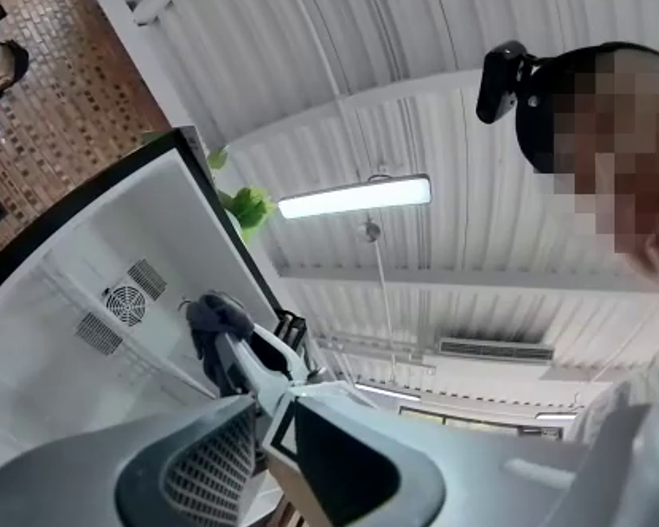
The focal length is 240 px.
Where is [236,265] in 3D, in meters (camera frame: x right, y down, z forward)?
(-0.155, 0.001, 0.383)

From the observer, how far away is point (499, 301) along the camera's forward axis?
7.998ft

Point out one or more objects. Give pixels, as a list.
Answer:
- fridge [46, 341]

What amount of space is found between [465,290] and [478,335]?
1.043m

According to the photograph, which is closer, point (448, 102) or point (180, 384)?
point (180, 384)

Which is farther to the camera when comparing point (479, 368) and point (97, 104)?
point (479, 368)

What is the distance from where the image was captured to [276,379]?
227 mm

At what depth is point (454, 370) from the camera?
3.022 meters

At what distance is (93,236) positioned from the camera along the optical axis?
0.288 meters

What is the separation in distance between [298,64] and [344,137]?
656mm

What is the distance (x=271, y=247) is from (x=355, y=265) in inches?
42.80

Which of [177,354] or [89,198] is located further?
[177,354]

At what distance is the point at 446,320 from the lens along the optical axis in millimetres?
2908

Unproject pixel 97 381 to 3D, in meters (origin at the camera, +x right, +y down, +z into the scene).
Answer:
(-0.416, 0.218, 0.283)

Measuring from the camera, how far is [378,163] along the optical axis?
1930 millimetres

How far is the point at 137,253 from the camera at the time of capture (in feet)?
1.210

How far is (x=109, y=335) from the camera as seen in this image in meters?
0.314

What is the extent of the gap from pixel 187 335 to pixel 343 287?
2.639 m
